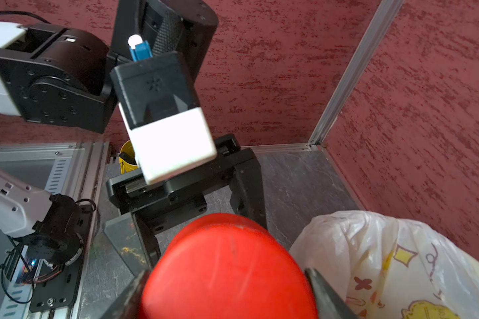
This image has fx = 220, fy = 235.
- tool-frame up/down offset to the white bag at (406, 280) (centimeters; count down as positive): 14.8
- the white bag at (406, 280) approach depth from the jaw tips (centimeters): 11.3
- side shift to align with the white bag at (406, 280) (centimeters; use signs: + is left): -21.1
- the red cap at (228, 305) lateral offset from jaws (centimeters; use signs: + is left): -0.1
